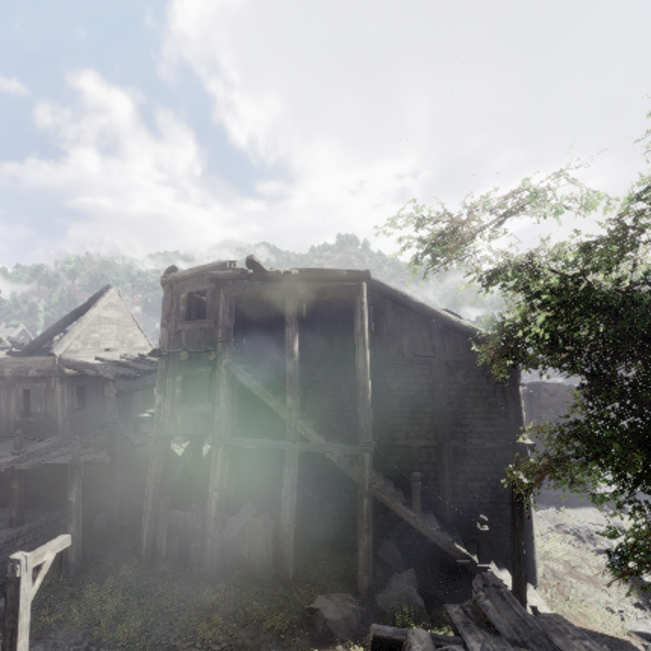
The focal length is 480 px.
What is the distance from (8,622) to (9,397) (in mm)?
12304

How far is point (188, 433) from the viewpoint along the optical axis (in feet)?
51.1

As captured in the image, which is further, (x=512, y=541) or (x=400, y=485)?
(x=400, y=485)

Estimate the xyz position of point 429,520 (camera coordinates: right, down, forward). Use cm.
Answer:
(316, 615, 1565)

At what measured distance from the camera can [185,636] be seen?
12404 mm

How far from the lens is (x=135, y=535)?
16.9m

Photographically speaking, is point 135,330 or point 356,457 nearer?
point 356,457

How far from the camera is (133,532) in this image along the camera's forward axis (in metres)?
17.1

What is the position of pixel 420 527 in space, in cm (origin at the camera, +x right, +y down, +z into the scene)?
(273, 607, 1485)

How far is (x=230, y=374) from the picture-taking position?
15878 millimetres

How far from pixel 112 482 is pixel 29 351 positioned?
25.2ft

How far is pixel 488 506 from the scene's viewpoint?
16.9m

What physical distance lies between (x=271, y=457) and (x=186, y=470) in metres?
3.84

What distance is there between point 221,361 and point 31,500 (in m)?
9.46

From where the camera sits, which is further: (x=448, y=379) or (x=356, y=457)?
(x=448, y=379)

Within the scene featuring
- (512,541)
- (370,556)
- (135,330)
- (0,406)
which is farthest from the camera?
(135,330)

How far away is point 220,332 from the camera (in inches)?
626

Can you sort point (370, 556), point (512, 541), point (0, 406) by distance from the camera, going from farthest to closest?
1. point (0, 406)
2. point (370, 556)
3. point (512, 541)

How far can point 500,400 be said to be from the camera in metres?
17.3

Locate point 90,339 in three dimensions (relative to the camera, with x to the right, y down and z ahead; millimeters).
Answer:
(-10195, 681, 19913)

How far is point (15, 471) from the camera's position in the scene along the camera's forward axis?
49.1ft

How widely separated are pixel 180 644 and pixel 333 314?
438 inches

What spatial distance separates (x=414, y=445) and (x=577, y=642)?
36.7 feet
